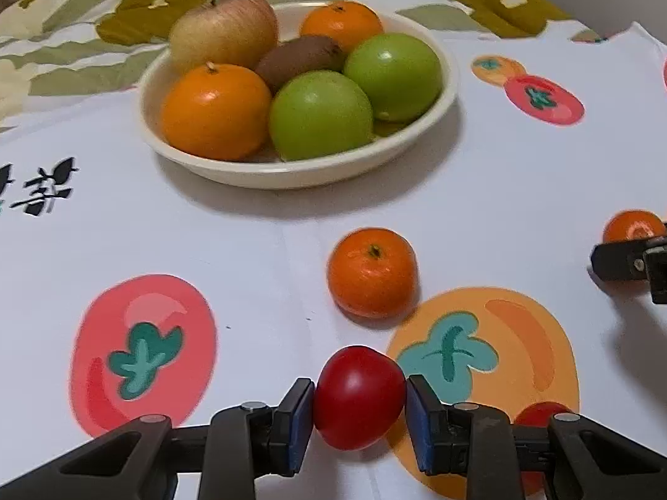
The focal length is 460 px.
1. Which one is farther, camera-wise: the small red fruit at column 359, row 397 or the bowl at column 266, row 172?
That would be the bowl.
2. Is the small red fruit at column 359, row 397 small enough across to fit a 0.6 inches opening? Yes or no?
No.
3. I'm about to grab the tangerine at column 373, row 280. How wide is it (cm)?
roughly 3.7 centimeters
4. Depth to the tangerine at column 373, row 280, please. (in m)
Around 0.183 meters.
